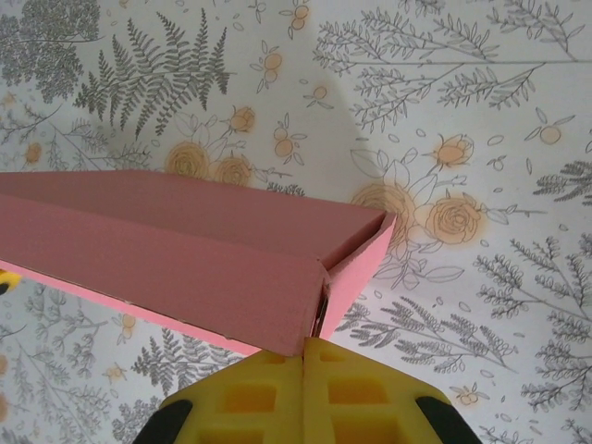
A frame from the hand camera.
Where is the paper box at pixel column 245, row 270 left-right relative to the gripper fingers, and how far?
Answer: Something like 1.6 cm to the left.
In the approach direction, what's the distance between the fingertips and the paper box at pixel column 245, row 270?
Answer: Close to 1.8 cm.
